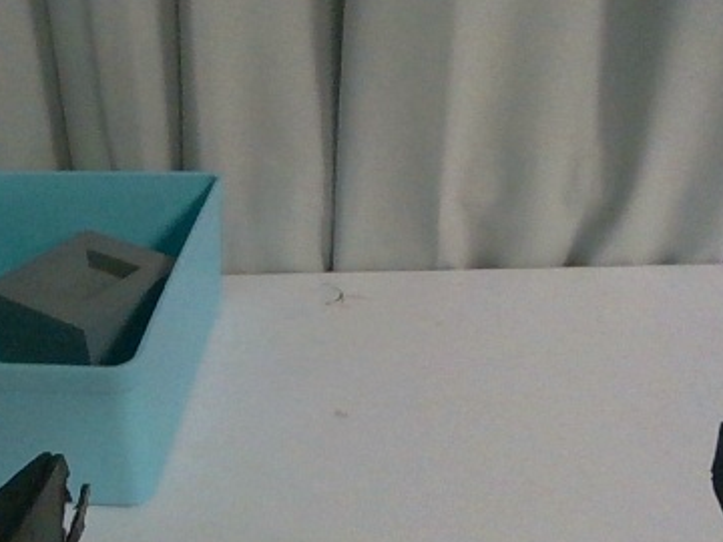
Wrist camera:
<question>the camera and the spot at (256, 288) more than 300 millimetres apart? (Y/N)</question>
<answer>Y.</answer>
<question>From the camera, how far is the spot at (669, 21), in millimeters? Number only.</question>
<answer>555</answer>
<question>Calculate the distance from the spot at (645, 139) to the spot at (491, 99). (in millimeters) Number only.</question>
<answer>118</answer>
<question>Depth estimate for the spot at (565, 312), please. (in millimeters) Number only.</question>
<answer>609</answer>
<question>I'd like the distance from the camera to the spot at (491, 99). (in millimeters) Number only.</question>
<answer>586</answer>
